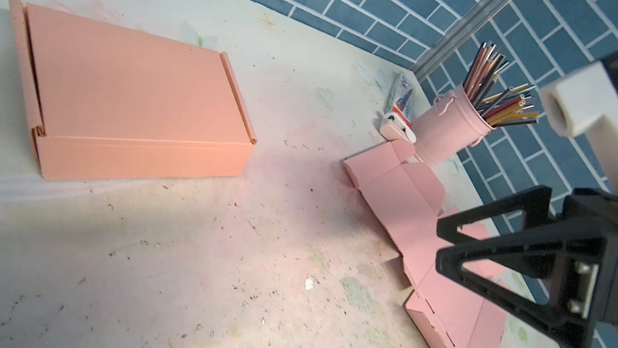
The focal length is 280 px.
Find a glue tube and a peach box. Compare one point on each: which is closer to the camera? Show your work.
Glue tube: at (395, 127), depth: about 48.7 cm
Peach box: at (135, 107), depth: about 20.8 cm
Compare the depths: 20.8 < 48.7
Closer: peach box
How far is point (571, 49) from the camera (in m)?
0.563
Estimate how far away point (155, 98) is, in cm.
22.0
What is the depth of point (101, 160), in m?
0.199
